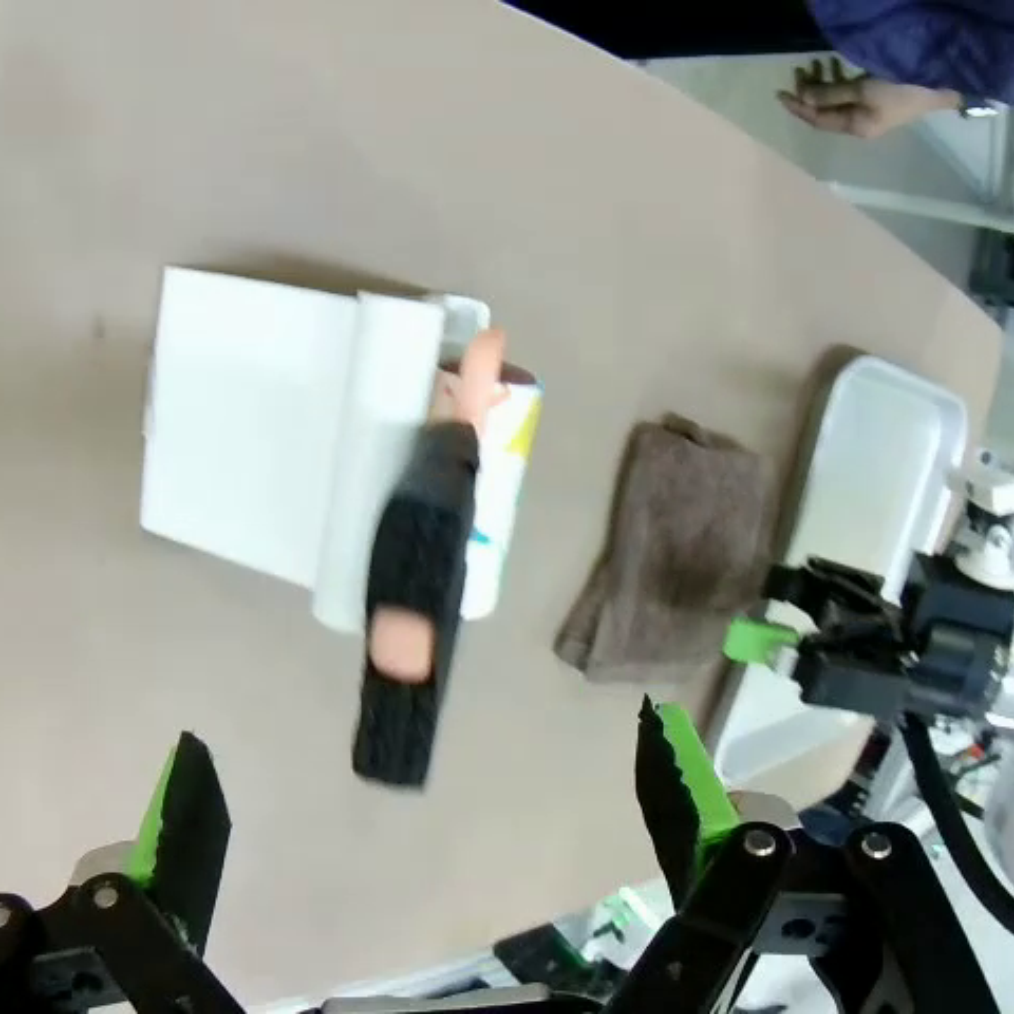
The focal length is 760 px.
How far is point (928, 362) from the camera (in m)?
0.577
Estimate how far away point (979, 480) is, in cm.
32.2
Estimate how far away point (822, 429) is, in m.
0.481
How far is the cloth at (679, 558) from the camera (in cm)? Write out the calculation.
Actual size ~ 15.9 cm
Endpoints: (635, 681), (723, 436)
Apparent size = sqrt((723 - 635)**2 + (681 - 436)**2) = 260 px
Depth = focal length * actual size / apparent size = 760 * 15.9 / 260 = 46.5 cm
